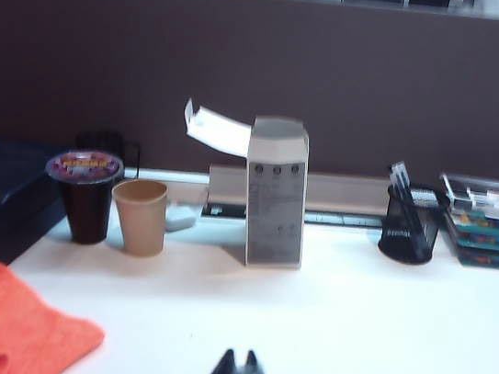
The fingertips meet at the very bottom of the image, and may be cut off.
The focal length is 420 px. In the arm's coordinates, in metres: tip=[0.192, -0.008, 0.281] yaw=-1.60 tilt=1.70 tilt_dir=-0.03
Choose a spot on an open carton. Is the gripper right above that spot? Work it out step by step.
Open carton: pixel (277, 191)
Spot straight below the gripper: below the picture
Error right in the picture ≈ 0.010 m
Error up in the picture ≈ 0.430 m
Picture right, in the arm's axes = (cos(yaw), sin(yaw)) = (cos(-1.60), sin(-1.60)) = (-0.029, -1.000)
Picture up, in the arm's axes = (-sin(yaw), cos(yaw)) = (1.000, -0.029)
Move = error right × picture right + error up × picture up = 0.010 × (-0.029, -1.000) + 0.430 × (1.000, -0.029) = (0.430, -0.022) m
New position = tip + move = (0.192, -0.008) + (0.430, -0.022) = (0.622, -0.030) m
Length of the move = √(0.430² + (-0.022)²) = 0.431 m
Lined up (within 0.02 m)? 0.431 ≥ 0.02, so no
